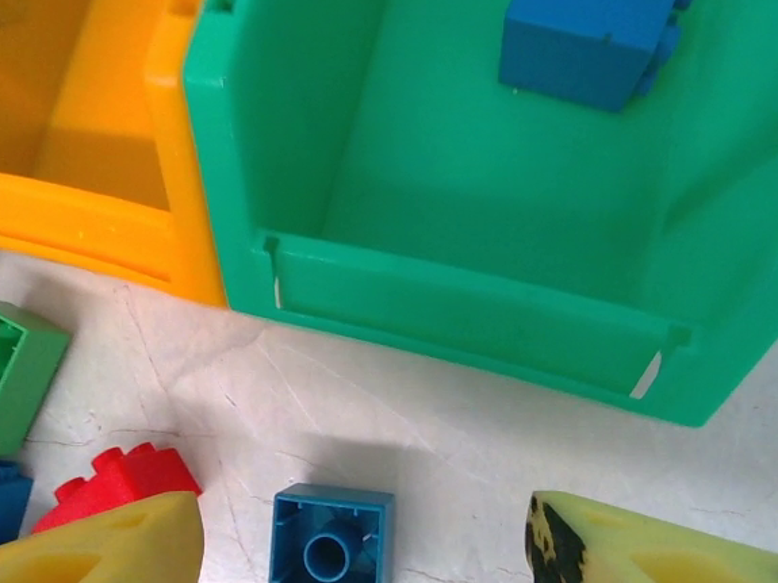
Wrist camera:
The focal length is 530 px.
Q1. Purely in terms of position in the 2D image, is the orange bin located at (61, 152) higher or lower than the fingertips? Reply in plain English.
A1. In the 2D image, the orange bin located at (61, 152) appears higher than the fingertips.

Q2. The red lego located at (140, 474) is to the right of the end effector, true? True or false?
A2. false

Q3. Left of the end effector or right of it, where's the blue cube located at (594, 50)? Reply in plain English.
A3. The blue cube located at (594, 50) lies to the gripper's right.

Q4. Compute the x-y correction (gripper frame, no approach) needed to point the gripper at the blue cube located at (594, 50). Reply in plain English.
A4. In the gripper's own frame, pointing the fingers straight at the blue cube located at (594, 50) calls for a shift of 6.1 centimeters to the right and 7.5 centimeters up.

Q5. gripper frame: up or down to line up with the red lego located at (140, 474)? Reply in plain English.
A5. In the gripper's own frame, pointing straight at the red lego located at (140, 474) requires the gripper to move down.

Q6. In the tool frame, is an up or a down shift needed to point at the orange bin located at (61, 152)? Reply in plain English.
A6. To aim directly at the orange bin located at (61, 152), the end effector must shift, in its own frame, up.

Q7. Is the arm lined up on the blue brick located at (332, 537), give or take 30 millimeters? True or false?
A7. false

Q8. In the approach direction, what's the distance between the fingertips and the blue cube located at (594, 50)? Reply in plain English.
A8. The approach depth from the fingertips to the blue cube located at (594, 50) is about 8.7 centimeters.

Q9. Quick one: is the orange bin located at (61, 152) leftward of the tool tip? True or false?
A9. true

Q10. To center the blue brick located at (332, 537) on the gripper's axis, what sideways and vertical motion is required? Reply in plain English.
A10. The in-plane displacement from the gripper axis to the blue brick located at (332, 537) amounts to 0.8 centimeters to the left and 4.5 centimeters down.

